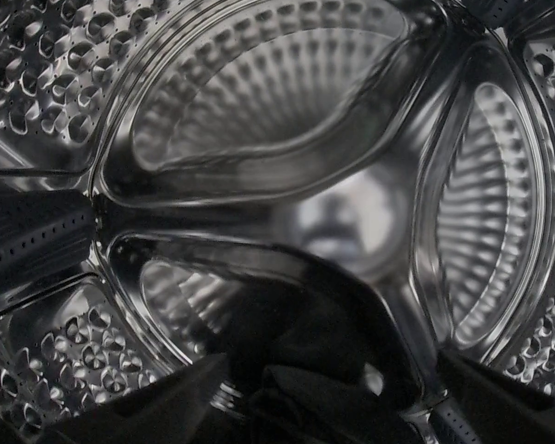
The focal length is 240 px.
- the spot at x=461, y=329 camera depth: 19.1 cm.
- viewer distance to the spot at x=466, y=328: 18.8 cm.
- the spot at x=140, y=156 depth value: 22.4 cm.
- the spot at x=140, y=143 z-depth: 22.5 cm.
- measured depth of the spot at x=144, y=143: 22.5 cm.
